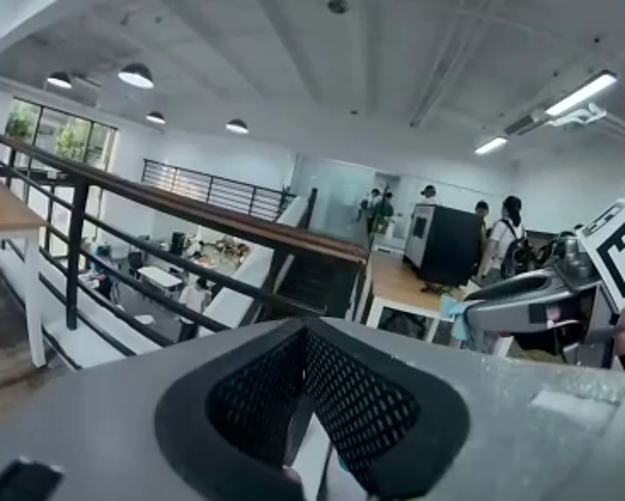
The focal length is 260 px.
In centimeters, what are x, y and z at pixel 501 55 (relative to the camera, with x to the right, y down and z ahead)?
(261.6, -245.2, 236.6)

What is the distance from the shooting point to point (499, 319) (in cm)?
20.9

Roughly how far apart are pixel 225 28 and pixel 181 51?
156.2cm

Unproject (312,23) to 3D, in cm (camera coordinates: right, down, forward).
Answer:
(1.9, -319.1, 275.4)

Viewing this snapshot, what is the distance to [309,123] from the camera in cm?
614.2

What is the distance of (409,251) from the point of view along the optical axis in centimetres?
184.2

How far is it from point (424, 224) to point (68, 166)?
210.8 cm

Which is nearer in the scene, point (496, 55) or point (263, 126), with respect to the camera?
point (496, 55)

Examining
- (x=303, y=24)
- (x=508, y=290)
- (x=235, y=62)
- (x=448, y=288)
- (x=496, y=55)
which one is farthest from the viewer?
(x=235, y=62)

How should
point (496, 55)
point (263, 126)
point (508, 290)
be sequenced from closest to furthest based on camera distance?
1. point (508, 290)
2. point (496, 55)
3. point (263, 126)

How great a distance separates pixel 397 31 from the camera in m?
2.565

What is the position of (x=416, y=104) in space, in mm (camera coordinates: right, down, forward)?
(2268, -3006, 4682)

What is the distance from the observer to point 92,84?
13.017 feet

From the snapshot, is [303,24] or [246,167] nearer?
[303,24]

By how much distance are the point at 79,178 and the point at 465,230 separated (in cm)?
217.9

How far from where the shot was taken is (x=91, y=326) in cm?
109.3

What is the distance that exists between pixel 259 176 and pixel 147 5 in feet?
16.013

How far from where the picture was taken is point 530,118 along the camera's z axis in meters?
2.732

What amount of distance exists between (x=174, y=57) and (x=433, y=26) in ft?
17.044

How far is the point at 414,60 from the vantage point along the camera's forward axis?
314.7 cm

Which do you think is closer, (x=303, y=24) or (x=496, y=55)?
(x=496, y=55)

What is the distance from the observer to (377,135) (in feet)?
19.475

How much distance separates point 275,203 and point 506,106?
588.6 centimetres
